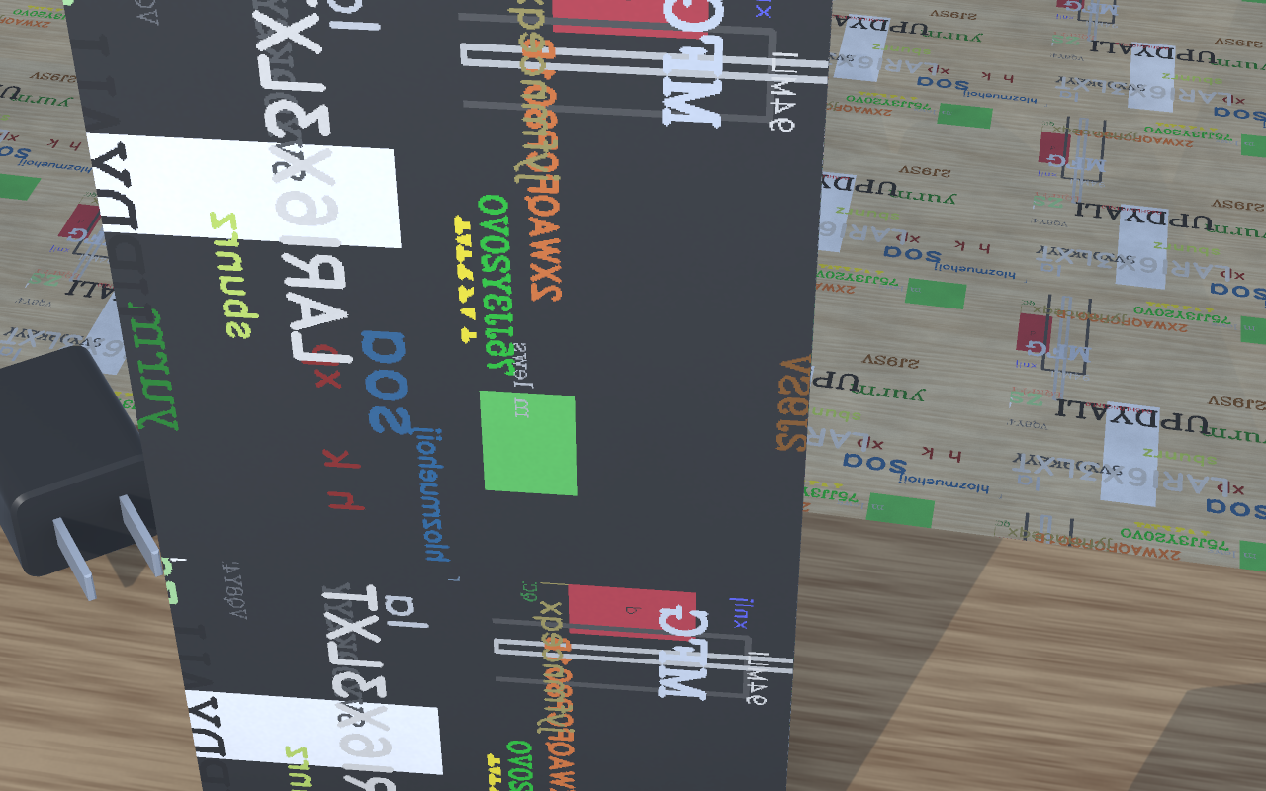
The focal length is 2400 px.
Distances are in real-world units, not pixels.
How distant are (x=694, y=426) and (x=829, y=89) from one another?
174.5cm

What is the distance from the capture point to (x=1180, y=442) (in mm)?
1692

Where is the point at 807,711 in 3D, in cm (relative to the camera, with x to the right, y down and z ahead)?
(3.1, 5.5, 42.1)

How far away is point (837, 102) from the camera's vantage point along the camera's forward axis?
2029 mm

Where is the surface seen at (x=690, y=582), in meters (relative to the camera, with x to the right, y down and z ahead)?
(0.008, 0.027, 0.346)

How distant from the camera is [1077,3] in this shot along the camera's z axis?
7.062 feet

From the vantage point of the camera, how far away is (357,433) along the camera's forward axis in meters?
0.33

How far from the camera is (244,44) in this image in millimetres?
295

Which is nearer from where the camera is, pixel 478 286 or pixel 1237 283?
pixel 478 286

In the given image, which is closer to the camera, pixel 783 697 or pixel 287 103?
pixel 287 103

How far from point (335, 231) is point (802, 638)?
15.6cm

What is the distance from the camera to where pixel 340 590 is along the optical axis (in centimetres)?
35.4

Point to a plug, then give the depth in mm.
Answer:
(70,468), 440 mm

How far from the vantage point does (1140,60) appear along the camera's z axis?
2079 mm

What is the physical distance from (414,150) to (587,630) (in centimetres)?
8.6

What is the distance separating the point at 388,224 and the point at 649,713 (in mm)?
95

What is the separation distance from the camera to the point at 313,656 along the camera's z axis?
36.4 cm

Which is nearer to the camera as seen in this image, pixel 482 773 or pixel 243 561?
pixel 243 561
